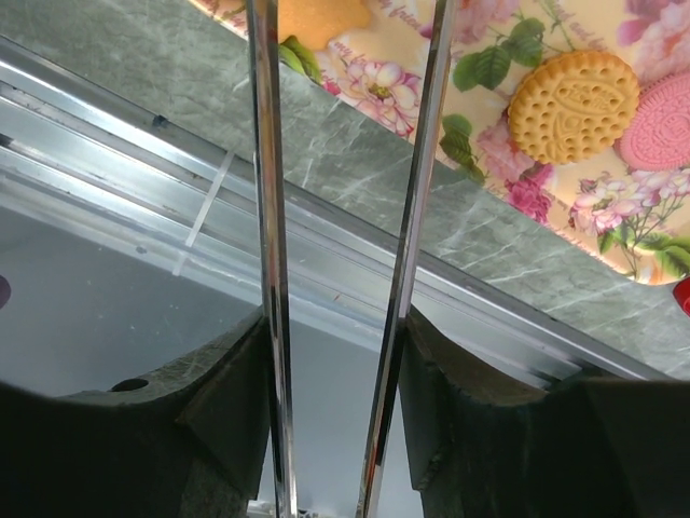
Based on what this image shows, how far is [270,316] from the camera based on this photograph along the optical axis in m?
0.12

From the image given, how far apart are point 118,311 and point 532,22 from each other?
0.29 metres

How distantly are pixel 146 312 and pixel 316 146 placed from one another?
0.18 m

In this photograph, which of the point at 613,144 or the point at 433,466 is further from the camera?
the point at 613,144

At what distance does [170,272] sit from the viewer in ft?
0.87

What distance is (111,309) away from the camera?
290 mm

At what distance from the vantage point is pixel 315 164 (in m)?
0.21

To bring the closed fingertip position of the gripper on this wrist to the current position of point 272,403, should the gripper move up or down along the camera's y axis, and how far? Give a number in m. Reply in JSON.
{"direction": "down", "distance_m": 0.022}

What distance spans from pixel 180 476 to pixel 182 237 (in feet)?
0.66

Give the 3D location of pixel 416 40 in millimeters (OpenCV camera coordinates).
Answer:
(25, -84, 164)

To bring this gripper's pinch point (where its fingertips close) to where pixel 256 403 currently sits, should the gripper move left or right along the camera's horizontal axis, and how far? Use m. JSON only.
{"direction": "left", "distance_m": 0.019}

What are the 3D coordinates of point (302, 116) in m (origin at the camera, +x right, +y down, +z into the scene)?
(-0.023, -0.064, 0.192)

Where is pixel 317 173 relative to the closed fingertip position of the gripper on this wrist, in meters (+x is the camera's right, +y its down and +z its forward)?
(-0.013, -0.060, 0.064)

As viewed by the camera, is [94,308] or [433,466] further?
[94,308]

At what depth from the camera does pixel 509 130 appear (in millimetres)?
189

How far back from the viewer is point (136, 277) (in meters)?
0.27

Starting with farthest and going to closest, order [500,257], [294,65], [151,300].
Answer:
[151,300]
[500,257]
[294,65]

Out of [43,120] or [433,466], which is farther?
[43,120]

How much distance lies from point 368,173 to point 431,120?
10.0 centimetres

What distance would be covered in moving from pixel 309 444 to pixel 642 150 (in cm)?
39.1

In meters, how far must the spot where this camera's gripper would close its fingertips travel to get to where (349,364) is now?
0.19

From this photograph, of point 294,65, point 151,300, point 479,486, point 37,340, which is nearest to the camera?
point 479,486

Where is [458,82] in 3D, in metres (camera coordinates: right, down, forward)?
(0.044, -0.072, 0.175)

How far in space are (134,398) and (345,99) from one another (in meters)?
0.14

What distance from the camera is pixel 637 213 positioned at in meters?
0.22

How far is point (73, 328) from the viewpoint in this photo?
0.31 m

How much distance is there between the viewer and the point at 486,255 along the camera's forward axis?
24.9 centimetres
